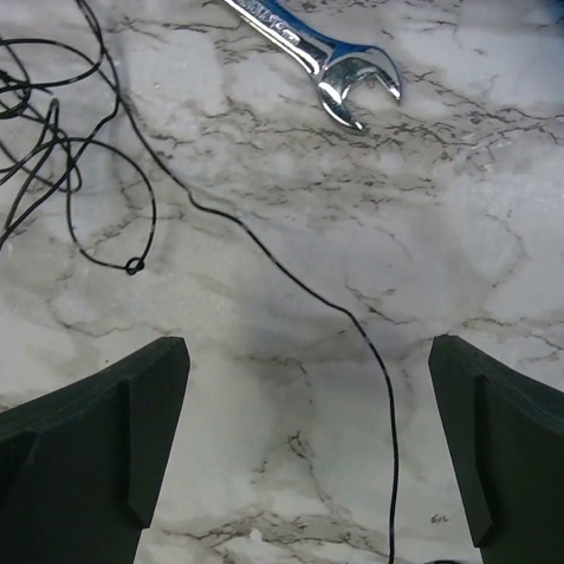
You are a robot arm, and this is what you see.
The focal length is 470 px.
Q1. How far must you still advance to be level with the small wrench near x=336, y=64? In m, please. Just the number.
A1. 0.088

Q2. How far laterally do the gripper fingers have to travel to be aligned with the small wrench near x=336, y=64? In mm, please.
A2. 10 right

